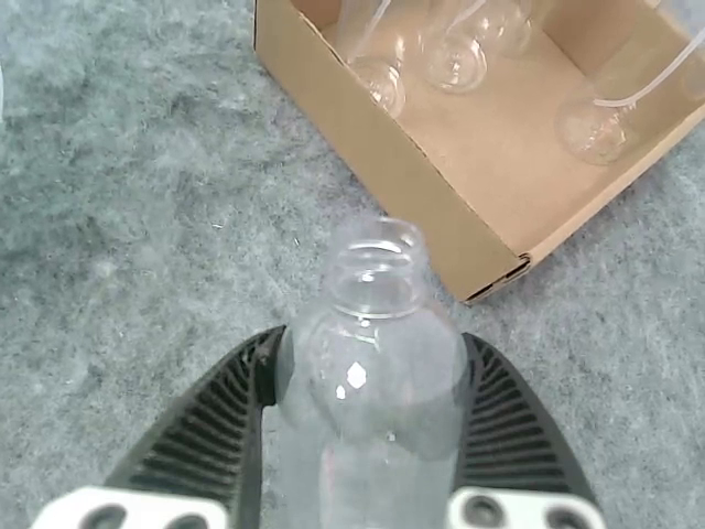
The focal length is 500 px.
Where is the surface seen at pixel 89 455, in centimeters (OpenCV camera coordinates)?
(-9.1, 6.3, 16.6)

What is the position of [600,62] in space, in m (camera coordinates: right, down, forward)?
(0.127, -0.109, 0.268)

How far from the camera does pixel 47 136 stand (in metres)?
0.199

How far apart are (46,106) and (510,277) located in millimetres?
196

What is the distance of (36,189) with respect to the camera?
191mm

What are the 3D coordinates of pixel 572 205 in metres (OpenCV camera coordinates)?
(0.104, -0.030, 0.248)

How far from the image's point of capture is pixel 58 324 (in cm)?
17.8

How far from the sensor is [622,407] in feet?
0.717

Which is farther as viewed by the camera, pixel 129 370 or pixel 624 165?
pixel 624 165

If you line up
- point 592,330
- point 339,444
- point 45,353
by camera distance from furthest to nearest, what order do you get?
point 592,330, point 45,353, point 339,444

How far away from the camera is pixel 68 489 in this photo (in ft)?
0.528

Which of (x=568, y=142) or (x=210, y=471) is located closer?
(x=210, y=471)

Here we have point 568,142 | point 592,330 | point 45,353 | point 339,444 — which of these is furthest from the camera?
point 568,142

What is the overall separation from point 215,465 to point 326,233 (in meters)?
0.137

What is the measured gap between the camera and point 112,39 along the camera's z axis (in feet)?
0.725

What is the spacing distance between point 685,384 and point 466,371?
0.557 ft

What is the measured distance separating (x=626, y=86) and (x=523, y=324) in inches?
5.65

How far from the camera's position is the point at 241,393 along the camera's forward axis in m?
0.106

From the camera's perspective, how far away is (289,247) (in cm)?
20.8

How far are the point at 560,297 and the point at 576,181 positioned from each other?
65 mm

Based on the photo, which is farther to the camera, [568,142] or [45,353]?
[568,142]

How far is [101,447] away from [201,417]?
0.096 meters

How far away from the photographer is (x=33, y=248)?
0.603ft
